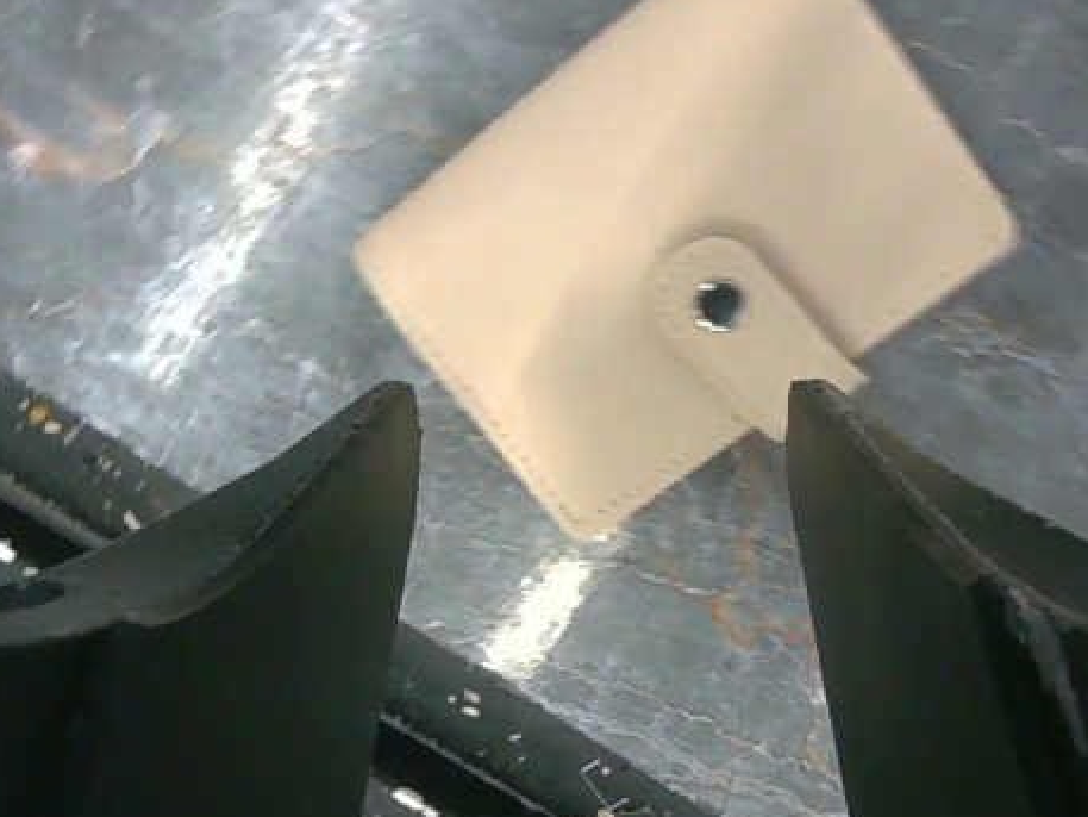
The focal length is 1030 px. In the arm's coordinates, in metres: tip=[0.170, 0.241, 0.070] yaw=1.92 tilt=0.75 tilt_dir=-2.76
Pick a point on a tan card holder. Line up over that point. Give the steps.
Tan card holder: at (724, 203)
Where the gripper would land: (614, 340)
Offset right in the image ≈ 0.020 m
Offset up in the image ≈ 0.027 m
Image right, in the arm's axes = (cos(yaw), sin(yaw)) = (cos(1.92), sin(1.92)) = (-0.342, 0.940)
Image up, in the arm's axes = (-sin(yaw), cos(yaw)) = (-0.940, -0.342)
Move = offset right × image right + offset up × image up = 0.020 × (-0.342, 0.940) + 0.027 × (-0.940, -0.342) = (-0.032, 0.010) m
New position = tip + move = (0.170, 0.241) + (-0.032, 0.010) = (0.138, 0.251) m
Length of the move = √((-0.032)² + 0.010²) = 0.034 m
Already lined up (within 0.02 m)? 0.034 ≥ 0.02, so no
